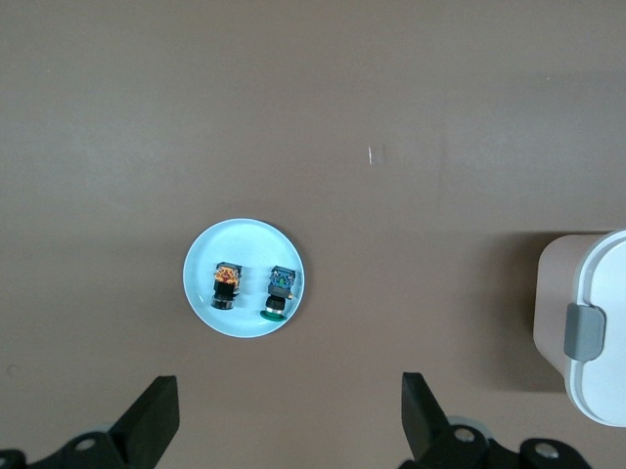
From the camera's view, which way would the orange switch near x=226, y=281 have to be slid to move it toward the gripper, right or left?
right
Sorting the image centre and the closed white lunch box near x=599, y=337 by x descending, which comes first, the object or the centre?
the object
